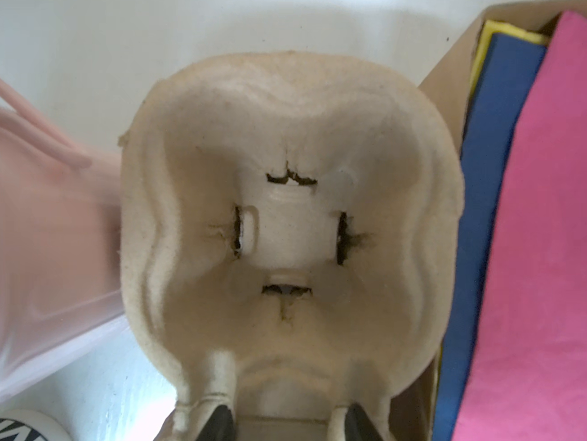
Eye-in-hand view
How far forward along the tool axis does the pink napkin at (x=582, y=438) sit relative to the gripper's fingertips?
Approx. 0.7 cm

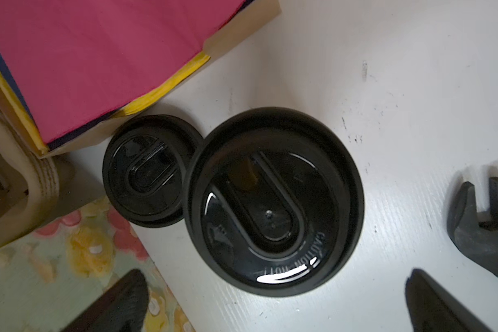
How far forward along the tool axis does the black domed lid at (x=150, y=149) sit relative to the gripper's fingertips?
Approx. 13.1 cm

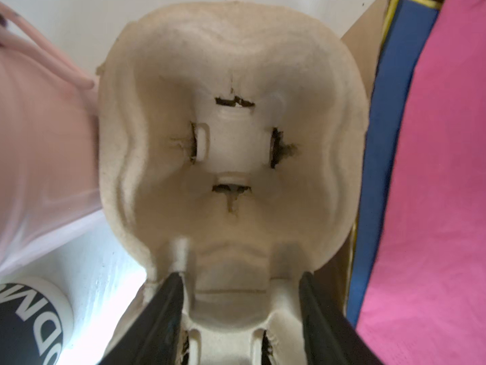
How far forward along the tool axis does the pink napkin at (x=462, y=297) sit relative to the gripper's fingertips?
Approx. 0.6 cm

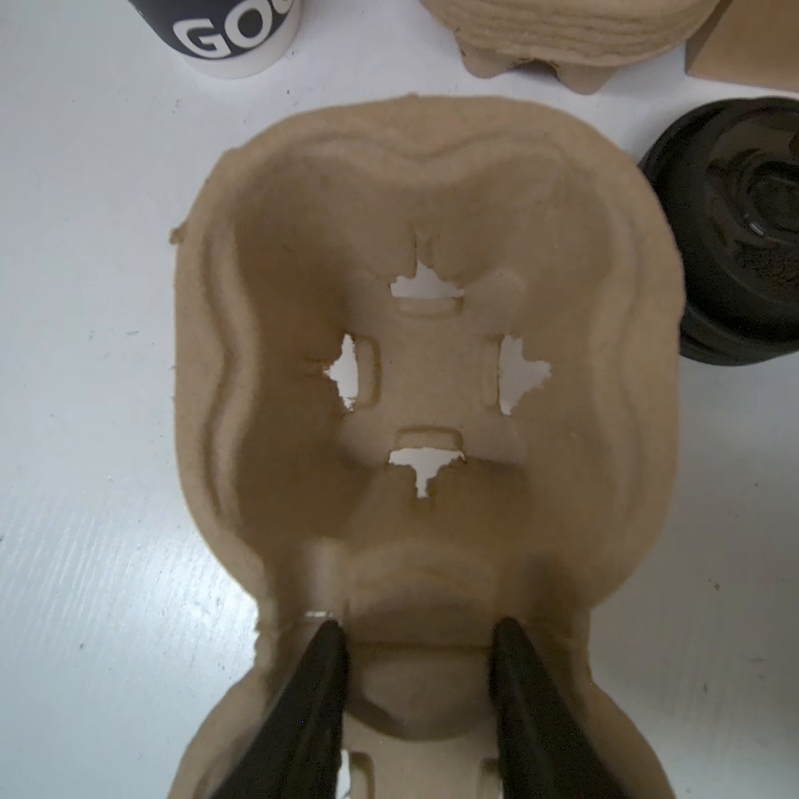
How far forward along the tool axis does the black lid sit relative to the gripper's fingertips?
Approx. 10.2 cm

